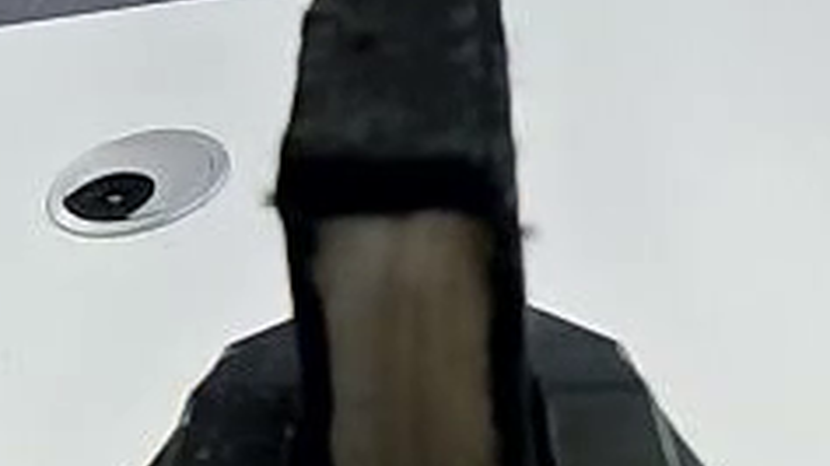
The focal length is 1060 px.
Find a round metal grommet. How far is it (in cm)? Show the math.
Pixel: (141, 180)
Edges: (51, 212), (227, 154)
Apparent size = sqrt((227 - 51)^2 + (212 - 154)^2) = 185 px
Real size ≈ 5.8 cm
Depth = focal length * real size / apparent size = 1060 * 5.8 / 185 = 33.2 cm
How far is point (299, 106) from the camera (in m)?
0.062
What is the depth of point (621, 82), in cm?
34.3
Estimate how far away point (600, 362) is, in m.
0.079
